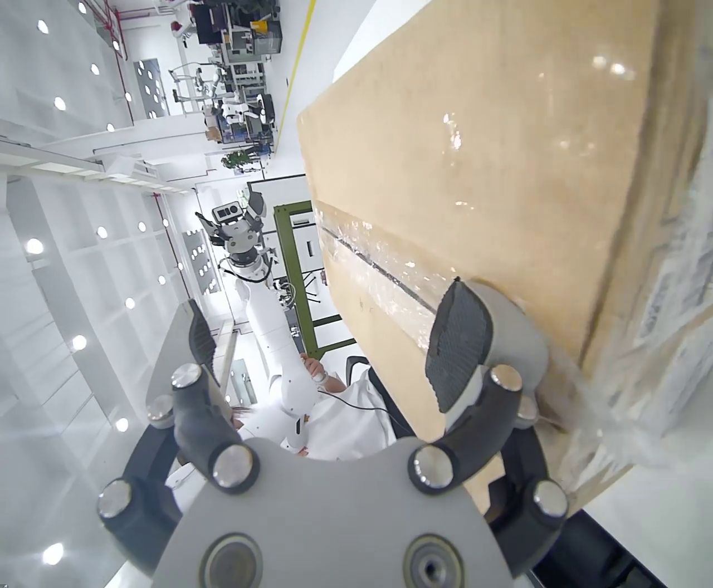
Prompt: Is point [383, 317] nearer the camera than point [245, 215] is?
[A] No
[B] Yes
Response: B

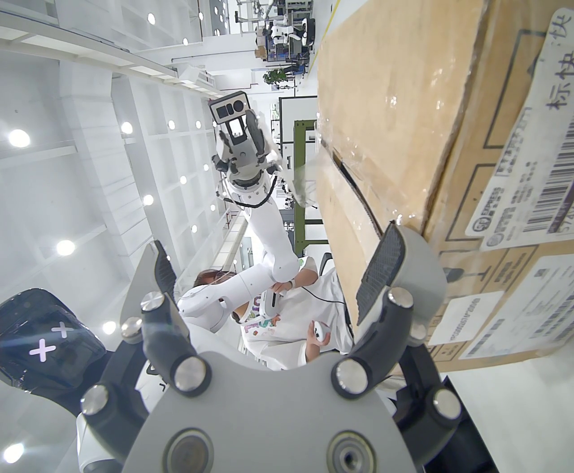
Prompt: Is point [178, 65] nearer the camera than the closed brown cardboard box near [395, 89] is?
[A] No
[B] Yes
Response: A

